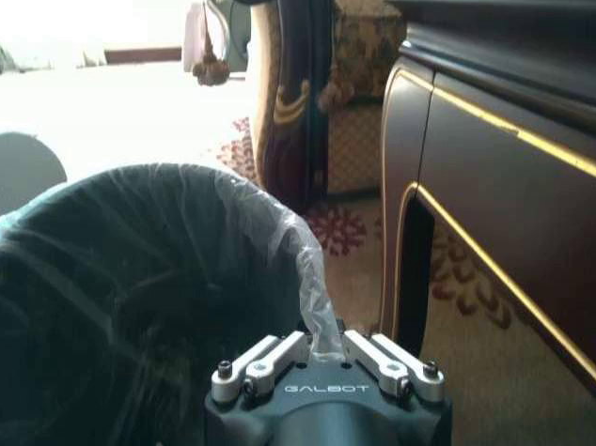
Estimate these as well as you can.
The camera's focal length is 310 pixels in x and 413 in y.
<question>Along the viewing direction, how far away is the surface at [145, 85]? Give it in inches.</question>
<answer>88.6 inches.</answer>
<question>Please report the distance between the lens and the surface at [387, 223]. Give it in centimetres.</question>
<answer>47.9 centimetres.</answer>
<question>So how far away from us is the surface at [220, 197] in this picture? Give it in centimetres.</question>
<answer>22.3 centimetres.</answer>
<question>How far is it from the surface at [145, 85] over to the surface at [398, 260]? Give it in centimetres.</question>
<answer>233.3 centimetres.</answer>
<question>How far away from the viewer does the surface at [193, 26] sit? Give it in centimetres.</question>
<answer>248.5 centimetres.</answer>
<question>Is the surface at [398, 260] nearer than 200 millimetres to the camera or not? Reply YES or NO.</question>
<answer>NO.</answer>
